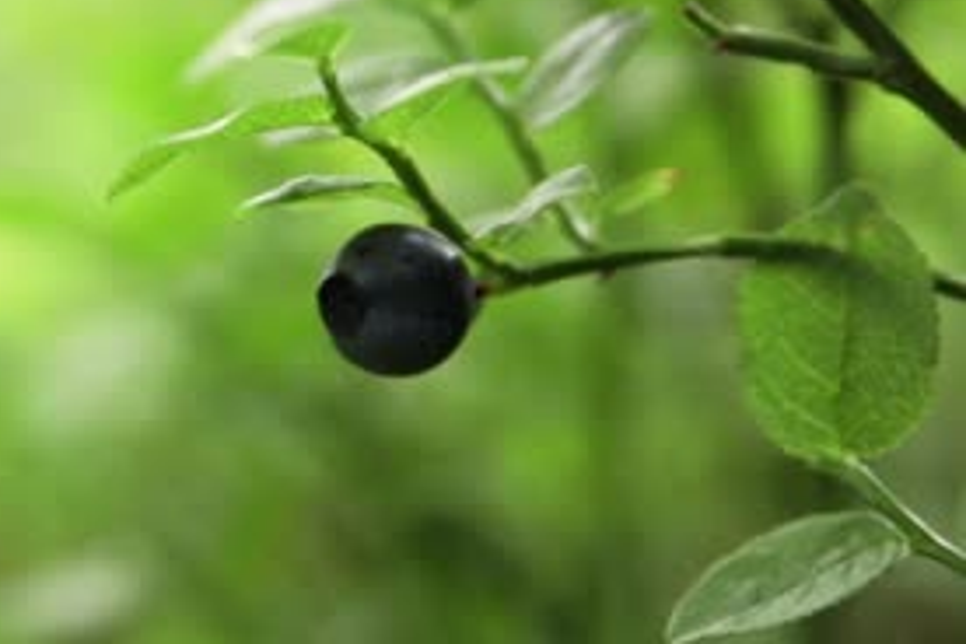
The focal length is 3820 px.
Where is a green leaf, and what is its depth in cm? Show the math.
Pixel: (841, 334)
Endpoints: (824, 460), (859, 187)
Apparent size = √((859 - 824)² + (460 - 187)²) = 275 px
Physical size ≈ 1.4 cm
Depth = focal length × physical size / apparent size = 3820 × 1.4 / 275 = 19.4 cm
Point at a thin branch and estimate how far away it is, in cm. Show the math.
Pixel: (652, 257)
Endpoints: (488, 288), (824, 246)
Apparent size = √((824 - 488)² + (288 - 246)²) = 339 px
Physical size ≈ 1.7 cm
Depth = focal length × physical size / apparent size = 3820 × 1.7 / 339 = 19.2 cm
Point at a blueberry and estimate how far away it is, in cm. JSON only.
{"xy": [397, 299], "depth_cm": 19.2}
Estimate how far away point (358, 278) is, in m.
0.194
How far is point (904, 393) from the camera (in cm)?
19.5
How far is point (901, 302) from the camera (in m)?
0.192
